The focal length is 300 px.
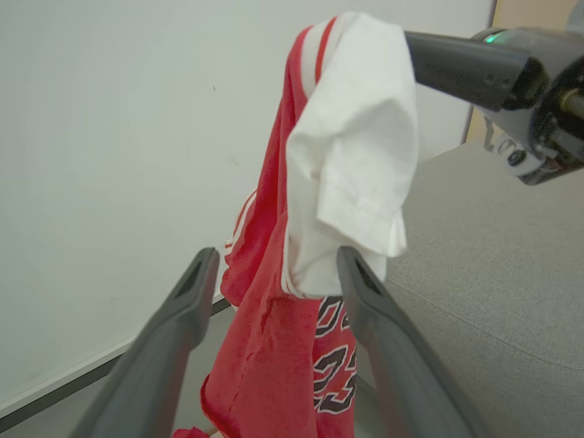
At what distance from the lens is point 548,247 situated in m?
0.501

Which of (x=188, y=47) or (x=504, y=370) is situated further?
(x=188, y=47)

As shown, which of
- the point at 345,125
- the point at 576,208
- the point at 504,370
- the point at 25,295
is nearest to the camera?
the point at 345,125

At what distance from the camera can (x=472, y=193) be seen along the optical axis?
0.667 metres

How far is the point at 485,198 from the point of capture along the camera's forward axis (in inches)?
25.54

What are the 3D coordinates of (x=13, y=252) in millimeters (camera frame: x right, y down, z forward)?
(-511, 61, 494)

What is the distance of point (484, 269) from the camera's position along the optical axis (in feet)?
1.547

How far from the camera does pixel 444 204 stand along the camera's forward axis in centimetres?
63.8

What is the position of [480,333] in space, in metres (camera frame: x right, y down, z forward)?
(0.256, 0.157, 0.408)

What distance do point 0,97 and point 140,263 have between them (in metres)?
0.397

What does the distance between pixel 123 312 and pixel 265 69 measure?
2.226ft

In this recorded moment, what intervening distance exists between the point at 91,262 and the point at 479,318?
2.324ft

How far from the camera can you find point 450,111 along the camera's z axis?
53.93 inches

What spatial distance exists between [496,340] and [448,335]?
5.7cm

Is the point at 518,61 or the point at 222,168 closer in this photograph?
the point at 518,61

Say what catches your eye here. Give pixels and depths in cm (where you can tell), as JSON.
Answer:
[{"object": "grey seat", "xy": [502, 286], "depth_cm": 44.3}, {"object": "red jersey", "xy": [271, 341]}]

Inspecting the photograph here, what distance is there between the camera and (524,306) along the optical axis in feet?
1.357

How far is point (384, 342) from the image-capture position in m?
0.071
